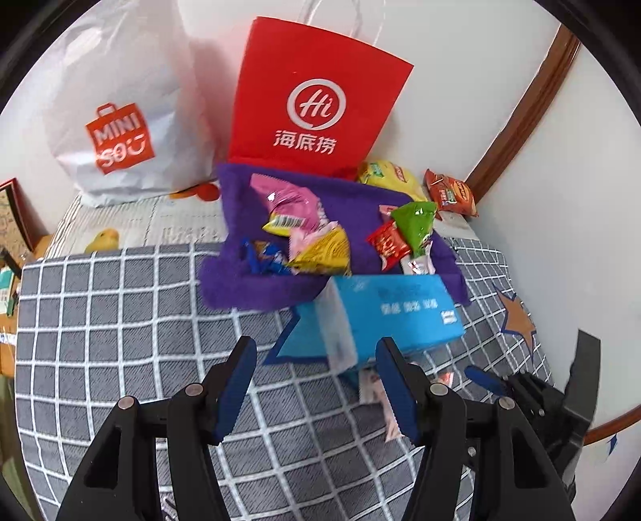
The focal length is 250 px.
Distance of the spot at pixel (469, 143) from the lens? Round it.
Around 51cm.
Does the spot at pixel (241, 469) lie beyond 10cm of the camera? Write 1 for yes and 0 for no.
1
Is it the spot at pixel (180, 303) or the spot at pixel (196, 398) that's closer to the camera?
The spot at pixel (196, 398).
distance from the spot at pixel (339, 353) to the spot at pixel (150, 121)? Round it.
Around 34cm.
